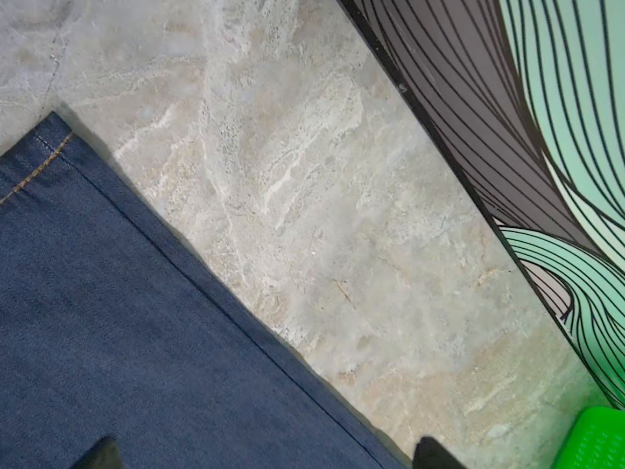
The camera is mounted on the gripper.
Input: In the image, does the denim at (42, 327) appear up or down from the orange seam stitching at (49, 159)?
Output: down
Input: Tell me: which way should the gripper move sideways to line up with the denim at (42, 327), left or right?
Output: left
Input: Should the robot move its gripper left or right to line up with the orange seam stitching at (49, 159)?
Output: left
Input: If the gripper travels 6 centimetres the way it's pointing, do its fingertips pass the point level with the denim at (42, 327)? True or false?
Output: false
Input: After the gripper moves 20 centimetres in its pointing direction, are the fingertips beyond the point level with the orange seam stitching at (49, 159)? True or false?
Output: true
